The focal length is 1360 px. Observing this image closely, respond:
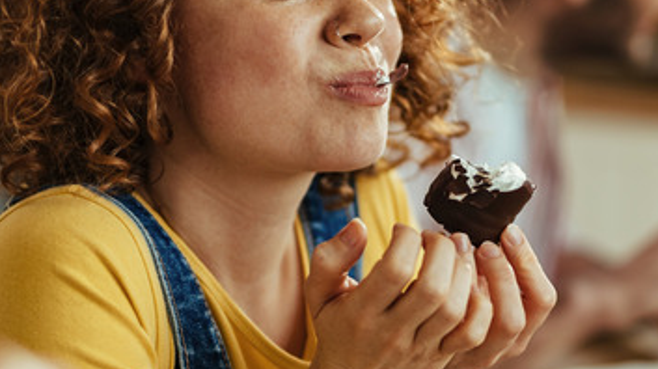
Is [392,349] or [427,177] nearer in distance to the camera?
[392,349]

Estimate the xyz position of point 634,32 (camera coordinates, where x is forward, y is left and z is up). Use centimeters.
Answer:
(230, -52, 26)

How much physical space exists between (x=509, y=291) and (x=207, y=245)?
271 mm

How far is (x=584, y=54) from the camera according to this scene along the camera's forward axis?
2.34 meters

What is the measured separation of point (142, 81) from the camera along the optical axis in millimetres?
1129

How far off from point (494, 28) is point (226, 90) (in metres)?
1.02

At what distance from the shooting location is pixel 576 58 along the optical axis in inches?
92.0

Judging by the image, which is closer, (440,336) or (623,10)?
(440,336)

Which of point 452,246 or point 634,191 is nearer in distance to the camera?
point 452,246

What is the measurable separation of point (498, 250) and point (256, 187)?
22 cm

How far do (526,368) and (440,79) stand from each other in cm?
69

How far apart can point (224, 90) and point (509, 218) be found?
0.25 meters

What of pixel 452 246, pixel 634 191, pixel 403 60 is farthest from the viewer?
pixel 634 191

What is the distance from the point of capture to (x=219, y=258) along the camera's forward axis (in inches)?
46.1

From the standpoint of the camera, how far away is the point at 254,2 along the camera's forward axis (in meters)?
1.06

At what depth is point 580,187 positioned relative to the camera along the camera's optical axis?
14.1 feet

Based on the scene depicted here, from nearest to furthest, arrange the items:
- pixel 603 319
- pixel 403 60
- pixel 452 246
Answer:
pixel 452 246 → pixel 403 60 → pixel 603 319

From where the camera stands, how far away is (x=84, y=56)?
1121 millimetres

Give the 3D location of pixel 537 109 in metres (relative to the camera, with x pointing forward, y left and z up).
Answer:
(2.39, -0.37, 0.13)

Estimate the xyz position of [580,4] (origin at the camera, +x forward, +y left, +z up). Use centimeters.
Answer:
(224, -42, 30)

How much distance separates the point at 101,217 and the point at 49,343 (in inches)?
4.7

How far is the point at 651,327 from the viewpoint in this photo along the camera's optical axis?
6.84 ft

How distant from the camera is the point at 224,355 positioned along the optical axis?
1.12 m
